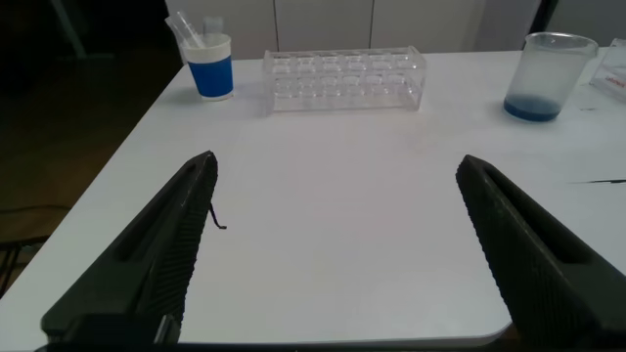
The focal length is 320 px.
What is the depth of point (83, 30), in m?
3.01
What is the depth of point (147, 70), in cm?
266.9
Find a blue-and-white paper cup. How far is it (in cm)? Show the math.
Position in the image: (207, 59)
Opposite edges: (204, 38), (227, 98)
Size in pixels = sqrt((227 - 204)**2 + (98 - 38)**2) = 64 px
Physical size ~ 10.3 cm
Depth = focal length * physical size / size in pixels = 320 * 10.3 / 64 = 51.5 cm
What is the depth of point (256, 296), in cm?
26.3
